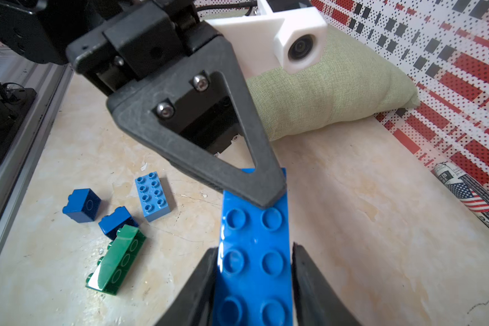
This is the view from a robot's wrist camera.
Is the light blue brick at x=154, y=195 less than 0.14m from where the fingers end? Return a boolean.
false
Is the green brick at x=117, y=262 less than 0.3m from where the fingers end? Return a boolean.
true
